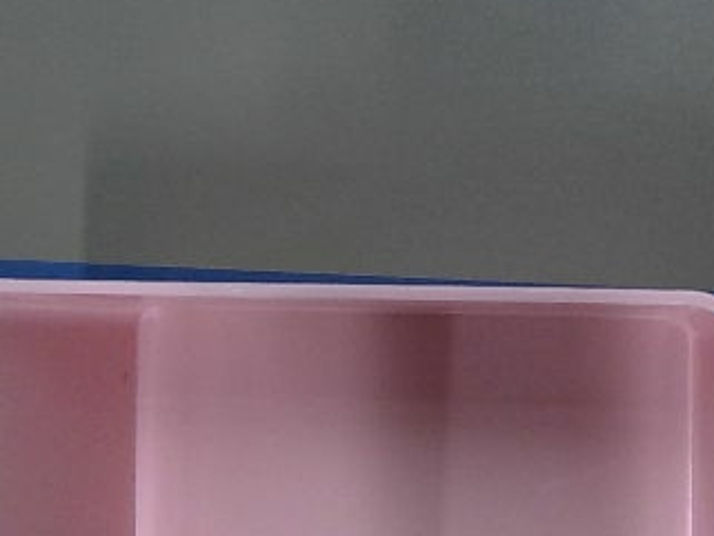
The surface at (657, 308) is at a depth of 0.294 meters.
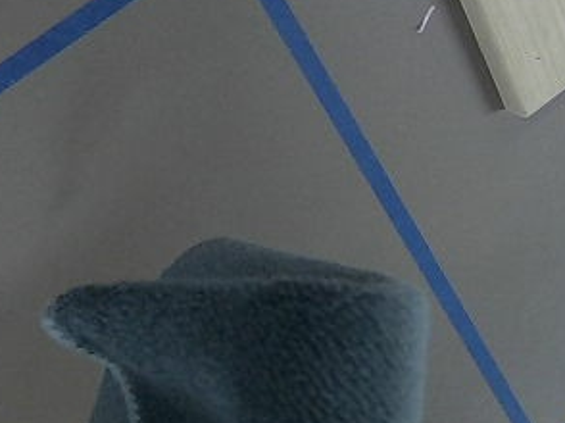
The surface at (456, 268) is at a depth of 0.484 meters.
